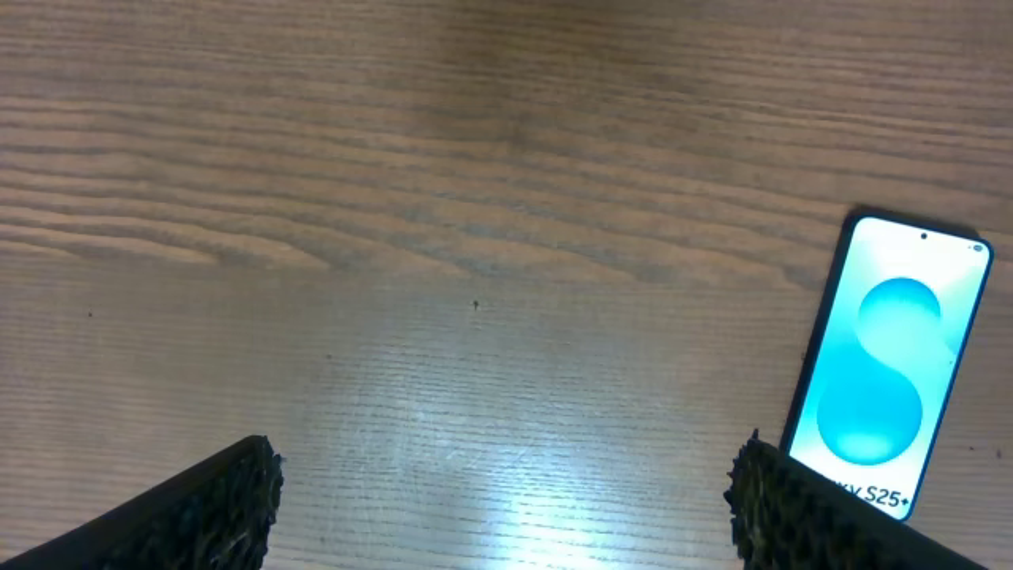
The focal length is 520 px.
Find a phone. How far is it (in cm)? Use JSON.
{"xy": [912, 263], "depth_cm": 26.3}
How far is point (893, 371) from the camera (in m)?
0.269
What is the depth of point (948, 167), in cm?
26.7
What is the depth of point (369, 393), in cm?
27.8
